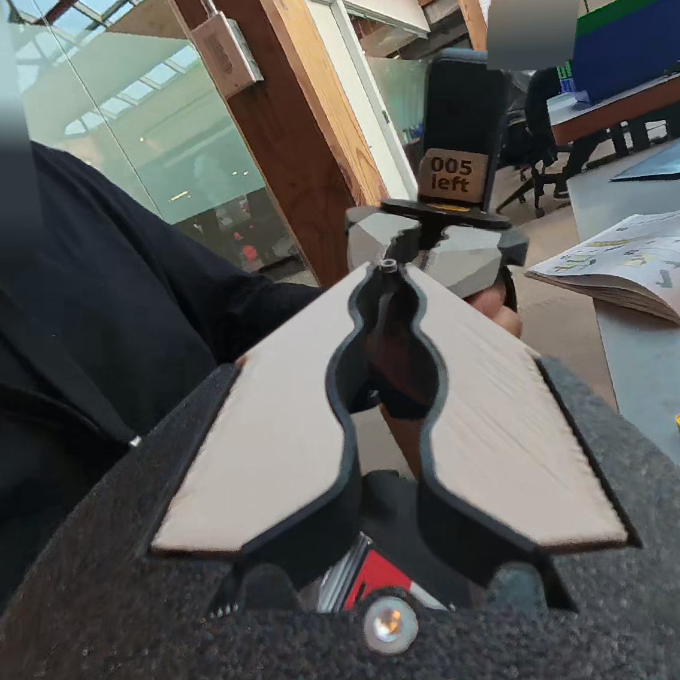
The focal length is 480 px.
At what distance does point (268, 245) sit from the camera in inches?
151.48

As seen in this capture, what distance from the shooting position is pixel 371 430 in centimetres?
150.9

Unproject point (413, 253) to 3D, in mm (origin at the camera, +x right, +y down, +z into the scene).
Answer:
(34, -39, 211)

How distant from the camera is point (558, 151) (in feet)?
10.45

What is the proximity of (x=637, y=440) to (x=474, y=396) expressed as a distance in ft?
0.09

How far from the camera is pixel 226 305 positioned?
17.47 inches

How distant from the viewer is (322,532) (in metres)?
0.07

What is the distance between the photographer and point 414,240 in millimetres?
211

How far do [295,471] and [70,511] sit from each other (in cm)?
24.5

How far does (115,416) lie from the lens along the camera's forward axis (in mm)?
301

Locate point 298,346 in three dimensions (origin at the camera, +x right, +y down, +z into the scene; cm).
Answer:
(-0.8, 0.1, 10.2)

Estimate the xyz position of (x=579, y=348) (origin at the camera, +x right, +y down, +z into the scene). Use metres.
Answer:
(0.727, 0.024, 1.380)

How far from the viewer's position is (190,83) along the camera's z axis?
335.2 cm

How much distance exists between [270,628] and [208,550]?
0.02m

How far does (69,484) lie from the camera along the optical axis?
27.7 centimetres
